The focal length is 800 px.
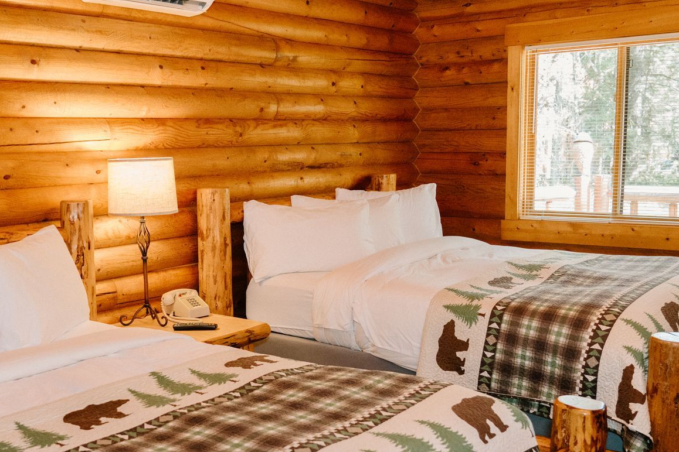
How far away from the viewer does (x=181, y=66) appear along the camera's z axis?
413 cm

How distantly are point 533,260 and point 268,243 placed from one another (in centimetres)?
144

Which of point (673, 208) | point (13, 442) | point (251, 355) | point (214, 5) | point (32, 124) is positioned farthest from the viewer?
point (673, 208)

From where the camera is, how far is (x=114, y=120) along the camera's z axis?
378cm

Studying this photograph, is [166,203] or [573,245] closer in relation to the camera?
[166,203]

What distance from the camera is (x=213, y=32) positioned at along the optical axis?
4.32 meters

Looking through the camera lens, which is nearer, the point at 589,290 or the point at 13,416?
the point at 13,416

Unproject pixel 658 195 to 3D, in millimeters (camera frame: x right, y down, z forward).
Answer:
(1978, -186, 5215)

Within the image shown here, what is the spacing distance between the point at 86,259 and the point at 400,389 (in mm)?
1771

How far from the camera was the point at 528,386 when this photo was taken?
3.24m

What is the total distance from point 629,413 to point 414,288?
1104 millimetres

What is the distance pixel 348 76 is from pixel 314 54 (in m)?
0.39

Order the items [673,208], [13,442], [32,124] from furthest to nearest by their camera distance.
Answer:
[673,208] > [32,124] > [13,442]

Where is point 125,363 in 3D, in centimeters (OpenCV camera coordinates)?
(-69, 44, 253)

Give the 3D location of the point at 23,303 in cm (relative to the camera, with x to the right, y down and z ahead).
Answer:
(-111, 27, 272)

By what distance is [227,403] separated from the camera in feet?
7.09

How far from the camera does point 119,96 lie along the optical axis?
12.4 ft

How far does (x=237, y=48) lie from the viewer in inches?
176

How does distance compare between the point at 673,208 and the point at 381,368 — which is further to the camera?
the point at 673,208

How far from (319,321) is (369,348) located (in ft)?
0.99

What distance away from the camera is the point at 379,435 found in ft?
6.35

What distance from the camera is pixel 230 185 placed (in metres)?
4.51

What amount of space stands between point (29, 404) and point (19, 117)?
5.27 ft
